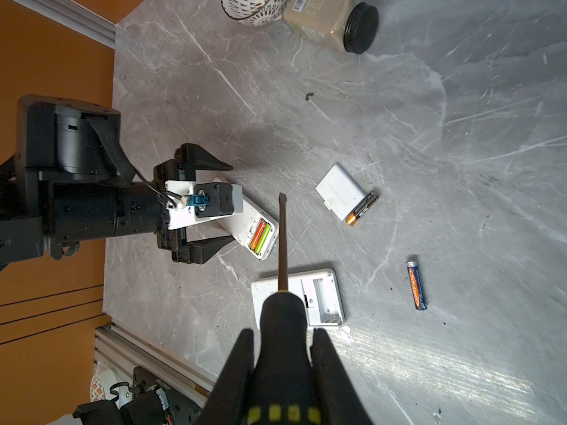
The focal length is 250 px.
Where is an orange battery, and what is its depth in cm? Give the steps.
Position in the image: (262, 224)
Edge pixels: (251, 249), (264, 220)
Size in the image = sqrt((264 - 251)^2 + (249 - 220)^2) = 32 px
Real size: about 4.3 cm
Distance from the camera = focal length * real size / size in the image = 250 * 4.3 / 32 = 33.6 cm
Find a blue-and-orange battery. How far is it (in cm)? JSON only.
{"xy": [412, 264], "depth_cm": 24.3}
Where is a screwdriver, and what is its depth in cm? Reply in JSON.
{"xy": [282, 398], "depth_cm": 6.3}
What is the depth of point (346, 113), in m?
0.297
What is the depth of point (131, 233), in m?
0.279
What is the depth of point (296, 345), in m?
0.078
